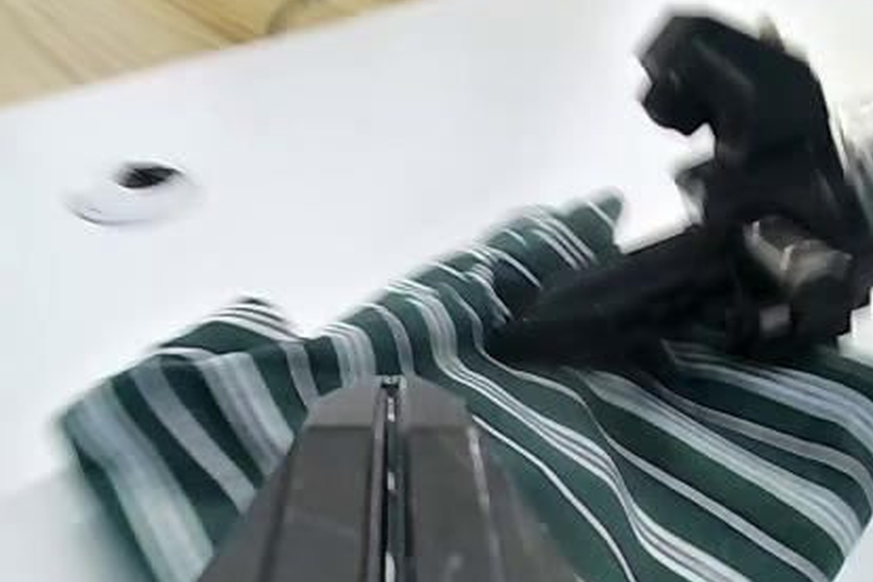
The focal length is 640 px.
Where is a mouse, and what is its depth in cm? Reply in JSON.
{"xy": [146, 190], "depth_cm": 29.9}
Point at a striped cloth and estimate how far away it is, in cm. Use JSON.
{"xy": [703, 486], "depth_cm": 18.9}
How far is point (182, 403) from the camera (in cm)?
18.3
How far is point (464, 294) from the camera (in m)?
0.227
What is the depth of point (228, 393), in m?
0.185
